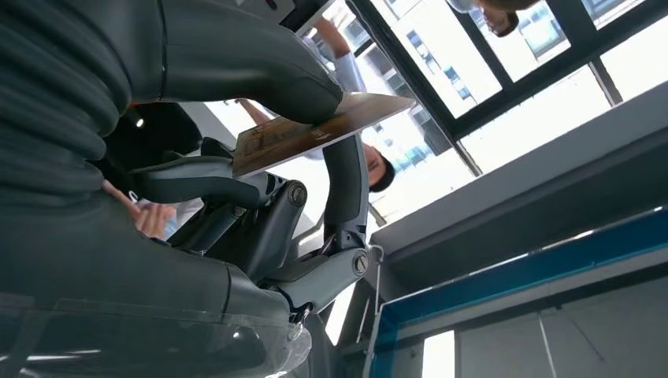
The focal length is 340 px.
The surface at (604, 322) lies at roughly 189.0 centimeters from the camera.
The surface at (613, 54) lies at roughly 274.2 centimeters from the camera.
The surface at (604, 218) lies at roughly 306.5 centimeters from the camera.
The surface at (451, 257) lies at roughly 381.7 centimeters from the camera.
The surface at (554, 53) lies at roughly 284.9 centimeters from the camera.
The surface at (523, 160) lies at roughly 316.8 centimeters from the camera.
